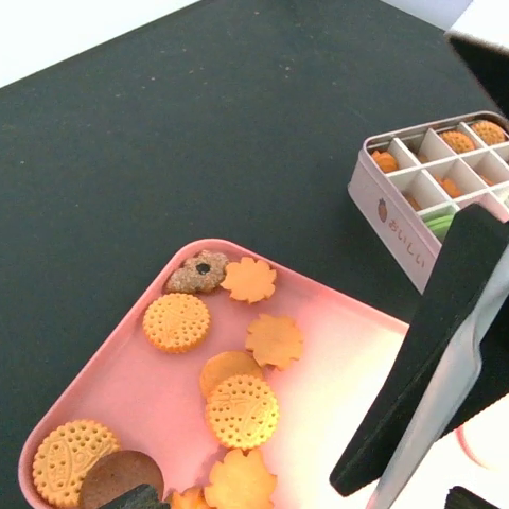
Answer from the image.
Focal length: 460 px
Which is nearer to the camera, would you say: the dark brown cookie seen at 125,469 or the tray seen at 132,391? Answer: dark brown cookie
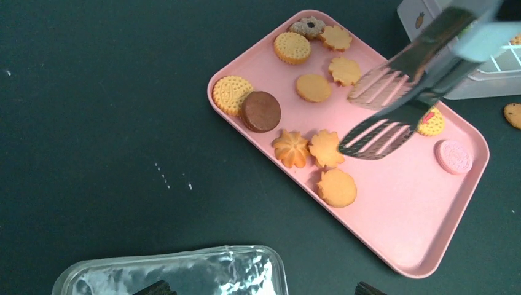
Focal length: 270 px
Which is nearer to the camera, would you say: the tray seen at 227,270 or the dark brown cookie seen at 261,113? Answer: tray
